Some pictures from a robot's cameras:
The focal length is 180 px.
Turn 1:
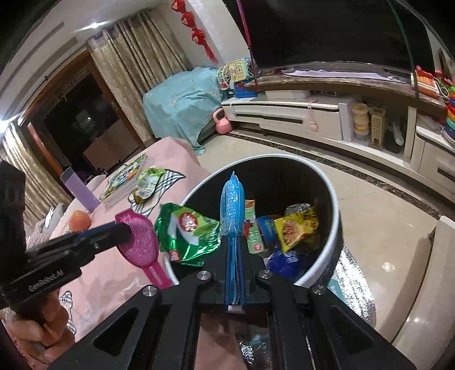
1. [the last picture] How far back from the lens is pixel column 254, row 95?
I'd say 48.1 in.
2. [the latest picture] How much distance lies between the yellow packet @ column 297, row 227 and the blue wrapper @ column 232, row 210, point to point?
4.9 in or so.
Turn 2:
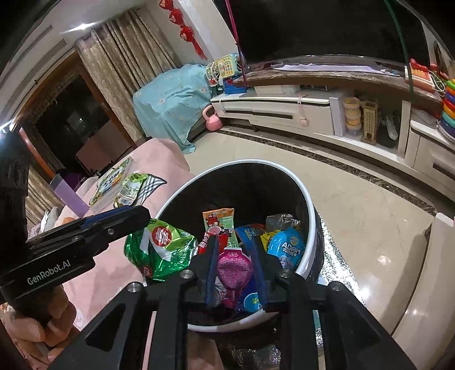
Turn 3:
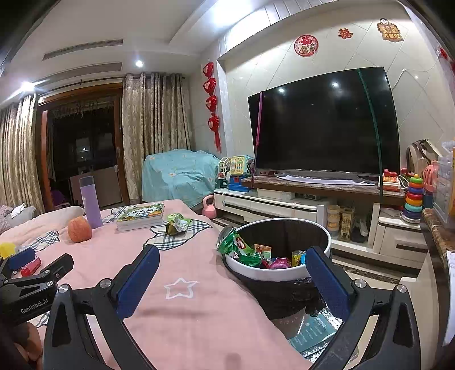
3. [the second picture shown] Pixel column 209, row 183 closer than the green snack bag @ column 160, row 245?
No.
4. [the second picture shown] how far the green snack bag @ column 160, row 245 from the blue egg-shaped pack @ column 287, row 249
Estimated: 5.8 in.
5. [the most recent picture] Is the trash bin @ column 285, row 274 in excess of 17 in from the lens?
No.
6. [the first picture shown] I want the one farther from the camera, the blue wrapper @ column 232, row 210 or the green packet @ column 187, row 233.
It's the green packet.
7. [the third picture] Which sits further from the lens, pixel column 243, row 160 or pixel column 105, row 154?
Probably pixel column 105, row 154.
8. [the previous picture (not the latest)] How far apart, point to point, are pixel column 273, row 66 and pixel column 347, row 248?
Roughly 45.8 in in a straight line.
